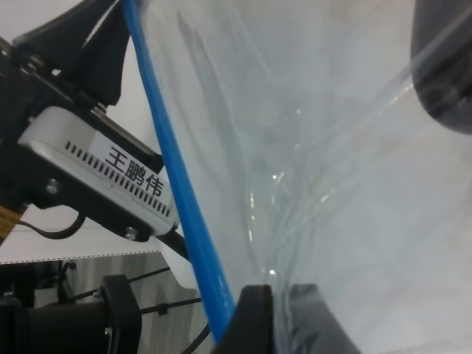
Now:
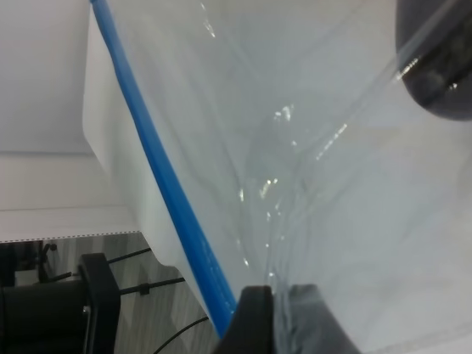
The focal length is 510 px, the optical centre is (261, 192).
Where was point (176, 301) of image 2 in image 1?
[193, 321]
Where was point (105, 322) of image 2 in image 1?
[126, 344]
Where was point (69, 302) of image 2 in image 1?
[91, 324]
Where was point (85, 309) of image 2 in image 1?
[107, 331]
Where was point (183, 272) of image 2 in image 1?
hidden
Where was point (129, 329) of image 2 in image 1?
[146, 349]
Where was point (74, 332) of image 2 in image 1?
out of view
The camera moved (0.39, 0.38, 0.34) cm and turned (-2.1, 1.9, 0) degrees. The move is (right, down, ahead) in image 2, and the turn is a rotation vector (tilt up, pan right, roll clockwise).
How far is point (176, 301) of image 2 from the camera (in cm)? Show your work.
Same point in image 1: (193, 321)
Lens distortion: small
Corrected for the turn = (193, 321) rotated by (2.1, -1.9, 0) degrees = (176, 302)
Disparity in y = 302 − 301 = 1 px, too small to triangulate
Estimated depth ≈ 276.0 cm
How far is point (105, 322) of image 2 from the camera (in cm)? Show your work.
Same point in image 1: (126, 344)
Lens distortion: small
Corrected for the turn = (126, 344) rotated by (2.1, -1.9, 0) degrees = (109, 325)
Disparity in x = 109 − 105 = 4 px, too small to triangulate
Estimated depth ≈ 60.1 cm
